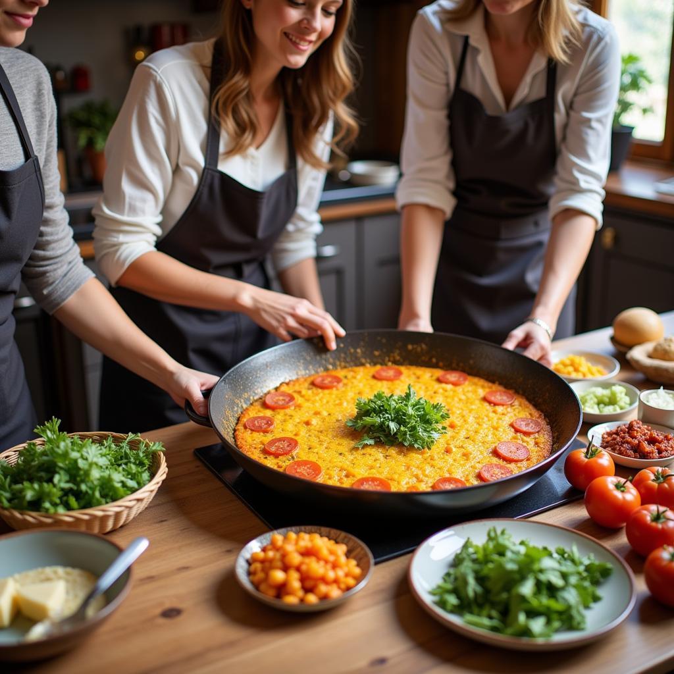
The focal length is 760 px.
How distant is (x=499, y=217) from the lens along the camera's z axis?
2475mm

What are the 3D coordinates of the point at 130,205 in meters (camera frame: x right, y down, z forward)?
(-0.51, -0.33, 1.90)

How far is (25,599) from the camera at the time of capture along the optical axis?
1.04m

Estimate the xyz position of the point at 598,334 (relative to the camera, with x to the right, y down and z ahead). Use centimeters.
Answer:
(77, -1, 225)

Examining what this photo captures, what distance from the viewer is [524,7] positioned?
215 cm

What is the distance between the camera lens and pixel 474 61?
2.27 metres

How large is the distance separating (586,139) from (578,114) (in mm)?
76

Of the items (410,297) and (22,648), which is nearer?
(22,648)

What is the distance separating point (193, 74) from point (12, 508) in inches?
47.6

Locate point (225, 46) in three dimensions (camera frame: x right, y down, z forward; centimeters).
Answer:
(-29, -75, 198)

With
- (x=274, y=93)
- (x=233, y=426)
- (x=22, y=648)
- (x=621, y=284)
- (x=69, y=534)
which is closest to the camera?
(x=22, y=648)

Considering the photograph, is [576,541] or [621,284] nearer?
[576,541]

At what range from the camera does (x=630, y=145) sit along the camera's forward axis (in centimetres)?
391

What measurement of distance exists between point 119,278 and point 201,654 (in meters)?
1.17

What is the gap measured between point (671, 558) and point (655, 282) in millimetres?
2484

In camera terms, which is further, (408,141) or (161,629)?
(408,141)

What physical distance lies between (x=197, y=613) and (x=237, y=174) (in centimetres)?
130

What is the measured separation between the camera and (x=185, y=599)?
114 cm

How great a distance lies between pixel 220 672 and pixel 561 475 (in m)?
0.77

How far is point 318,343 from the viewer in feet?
6.32

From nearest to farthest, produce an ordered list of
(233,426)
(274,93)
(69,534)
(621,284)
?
(69,534)
(233,426)
(274,93)
(621,284)

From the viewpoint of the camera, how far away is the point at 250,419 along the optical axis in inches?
66.1

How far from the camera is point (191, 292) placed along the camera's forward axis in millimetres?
1969
